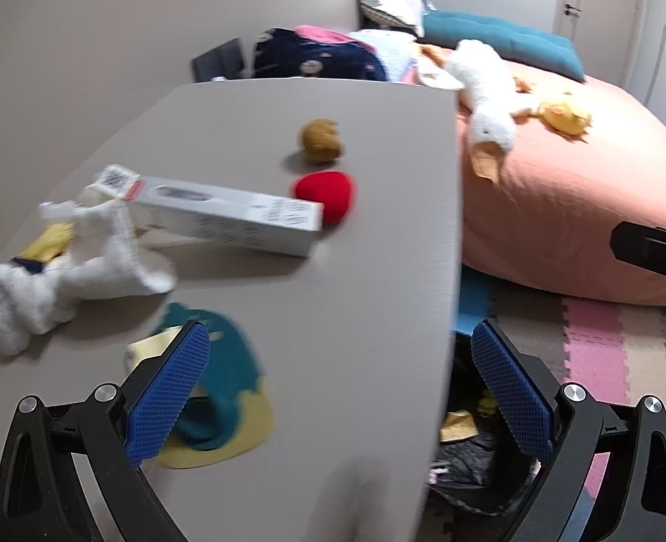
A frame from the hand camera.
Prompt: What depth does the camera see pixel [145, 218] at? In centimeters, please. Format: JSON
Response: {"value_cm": 19.8}

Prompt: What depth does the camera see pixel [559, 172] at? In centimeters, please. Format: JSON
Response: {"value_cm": 72.5}

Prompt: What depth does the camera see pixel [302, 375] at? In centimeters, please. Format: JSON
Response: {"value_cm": 16.8}

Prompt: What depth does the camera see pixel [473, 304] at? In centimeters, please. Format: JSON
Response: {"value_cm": 102.0}

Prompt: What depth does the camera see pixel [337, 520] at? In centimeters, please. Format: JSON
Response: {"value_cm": 12.0}

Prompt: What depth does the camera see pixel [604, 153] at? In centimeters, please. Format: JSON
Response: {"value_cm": 78.4}

